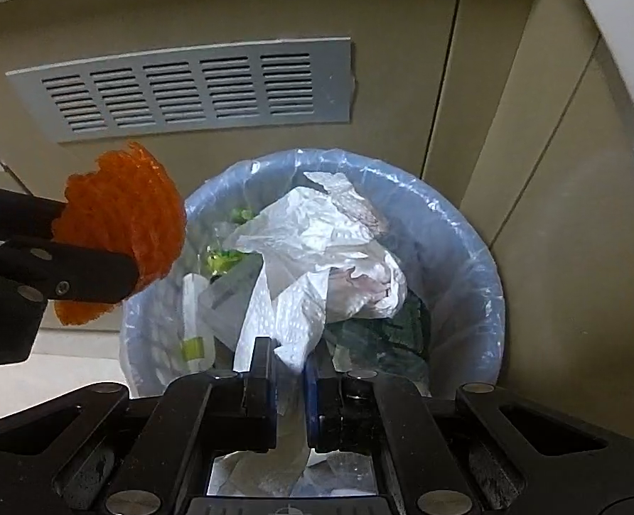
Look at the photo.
Distance of point (100, 55) from camera < 20 in? Return a boolean.
=> true
Find out if point (1, 457) is farther than 4 in from the camera
Return a boolean.
=> false
I want to know how far point (1, 457) is from point (497, 244).
=> 14.0 in
